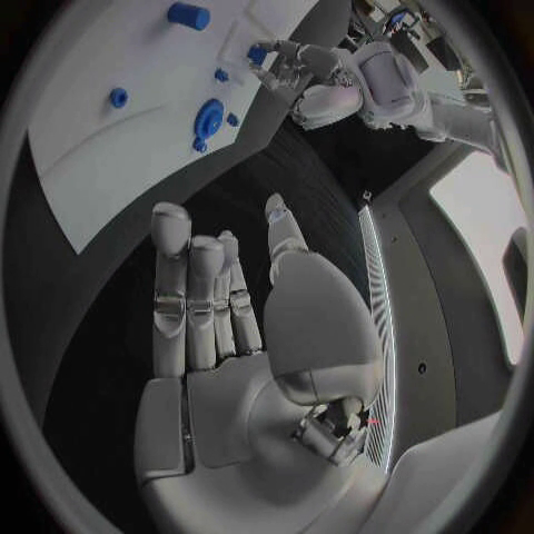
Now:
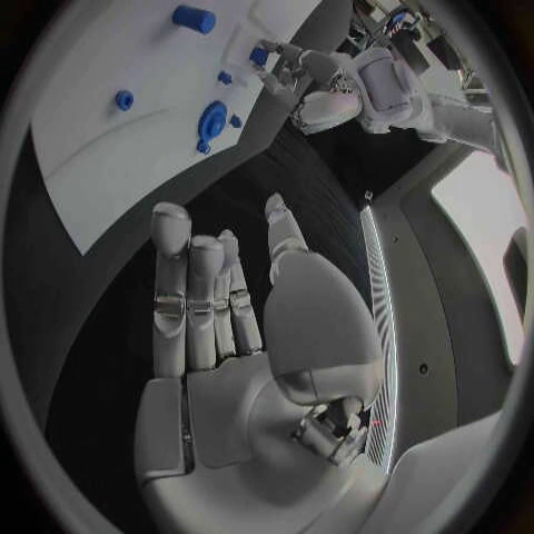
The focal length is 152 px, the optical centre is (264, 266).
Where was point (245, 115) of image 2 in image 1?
[242, 113]
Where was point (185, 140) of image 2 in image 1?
[180, 138]
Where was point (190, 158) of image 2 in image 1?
[187, 156]
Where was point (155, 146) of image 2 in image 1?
[150, 144]
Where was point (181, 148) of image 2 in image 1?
[177, 146]
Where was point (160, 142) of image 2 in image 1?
[156, 140]
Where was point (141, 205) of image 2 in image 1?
[136, 203]
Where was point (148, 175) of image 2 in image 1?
[144, 173]
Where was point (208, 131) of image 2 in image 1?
[205, 130]
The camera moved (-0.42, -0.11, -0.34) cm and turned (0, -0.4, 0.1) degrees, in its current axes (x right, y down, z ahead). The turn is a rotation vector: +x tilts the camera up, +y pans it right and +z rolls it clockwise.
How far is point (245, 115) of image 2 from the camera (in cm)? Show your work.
Same point in image 1: (242, 113)
Lens distortion: small
With the camera's turn undone = (242, 113) rotated by (0, 0.4, -0.1) degrees = (243, 113)
Parallax in x = 243 - 245 = -2 px, too small to triangulate
Estimated depth ≈ 29.6 cm
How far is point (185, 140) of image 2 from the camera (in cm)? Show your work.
Same point in image 1: (180, 138)
Lens distortion: too large to triangulate
Estimated depth ≈ 18.9 cm
